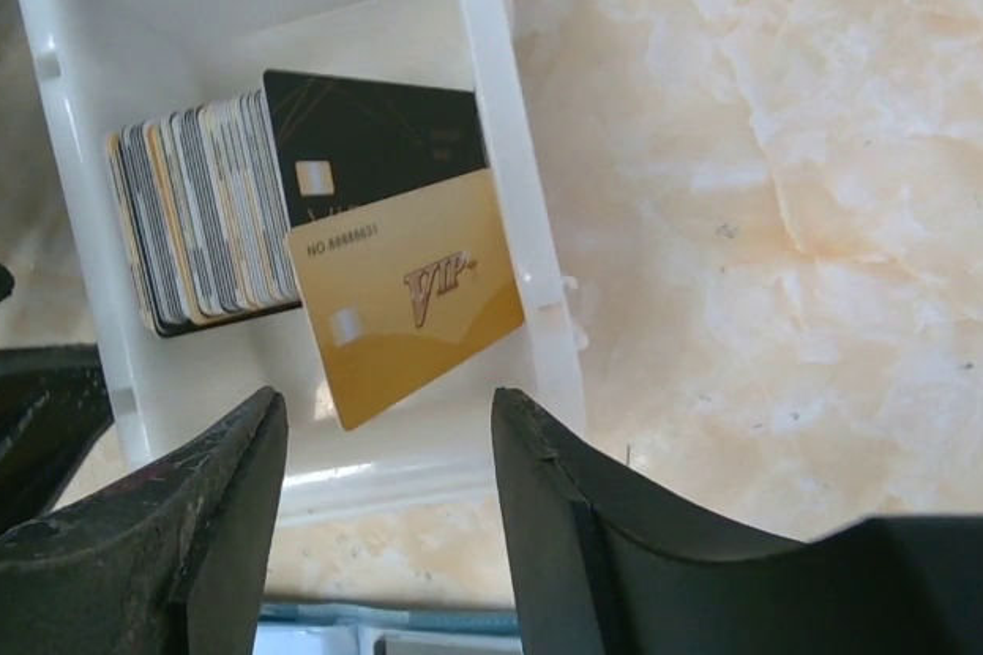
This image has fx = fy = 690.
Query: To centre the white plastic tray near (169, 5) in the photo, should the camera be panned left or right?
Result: left
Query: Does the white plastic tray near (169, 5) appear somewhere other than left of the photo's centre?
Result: no
